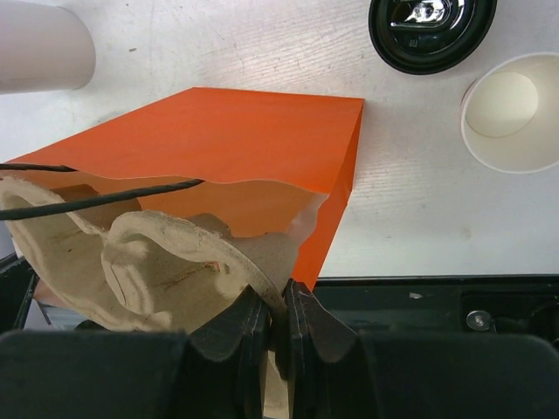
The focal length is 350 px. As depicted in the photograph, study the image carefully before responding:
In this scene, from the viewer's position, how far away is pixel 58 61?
0.416 metres

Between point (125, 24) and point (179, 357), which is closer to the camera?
point (179, 357)

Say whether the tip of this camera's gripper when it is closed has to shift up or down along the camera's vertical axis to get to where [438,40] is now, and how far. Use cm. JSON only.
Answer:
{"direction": "up", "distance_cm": 14.2}

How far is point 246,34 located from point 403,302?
0.388 meters

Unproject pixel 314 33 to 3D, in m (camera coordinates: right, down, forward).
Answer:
(0.040, -0.188, 0.367)

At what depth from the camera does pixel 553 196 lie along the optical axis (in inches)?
13.87

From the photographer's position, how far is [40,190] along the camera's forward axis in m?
0.182

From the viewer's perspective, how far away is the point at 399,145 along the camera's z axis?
382mm

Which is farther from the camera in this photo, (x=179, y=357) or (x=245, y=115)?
(x=245, y=115)

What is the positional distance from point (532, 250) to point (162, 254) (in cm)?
40.4

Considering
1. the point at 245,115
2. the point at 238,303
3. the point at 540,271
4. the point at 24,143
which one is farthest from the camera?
the point at 24,143

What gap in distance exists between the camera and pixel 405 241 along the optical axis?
16.64 inches

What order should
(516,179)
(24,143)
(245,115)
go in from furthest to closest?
(24,143)
(516,179)
(245,115)

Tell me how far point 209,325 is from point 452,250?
0.402 metres

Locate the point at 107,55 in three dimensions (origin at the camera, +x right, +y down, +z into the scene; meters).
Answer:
(-0.228, -0.205, 0.457)

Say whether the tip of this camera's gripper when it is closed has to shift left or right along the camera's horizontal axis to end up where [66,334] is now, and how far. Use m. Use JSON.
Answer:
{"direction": "left", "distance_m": 0.017}

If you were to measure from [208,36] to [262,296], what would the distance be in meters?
0.386

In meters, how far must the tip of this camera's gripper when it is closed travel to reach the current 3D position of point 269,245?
0.024

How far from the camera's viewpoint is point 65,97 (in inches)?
19.89

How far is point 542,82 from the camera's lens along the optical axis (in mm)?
294

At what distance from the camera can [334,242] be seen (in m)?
0.455

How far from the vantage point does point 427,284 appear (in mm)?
434

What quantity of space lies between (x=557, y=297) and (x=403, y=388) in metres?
0.442

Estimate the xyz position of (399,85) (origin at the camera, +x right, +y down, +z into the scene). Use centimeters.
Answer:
(12.8, -12.9, 35.9)

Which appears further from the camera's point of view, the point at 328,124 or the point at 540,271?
the point at 540,271

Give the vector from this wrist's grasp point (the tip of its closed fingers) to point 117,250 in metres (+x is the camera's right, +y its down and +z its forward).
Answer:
(-0.071, 0.001, 0.008)

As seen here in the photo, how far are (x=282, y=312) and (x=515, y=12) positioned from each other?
35.9 centimetres
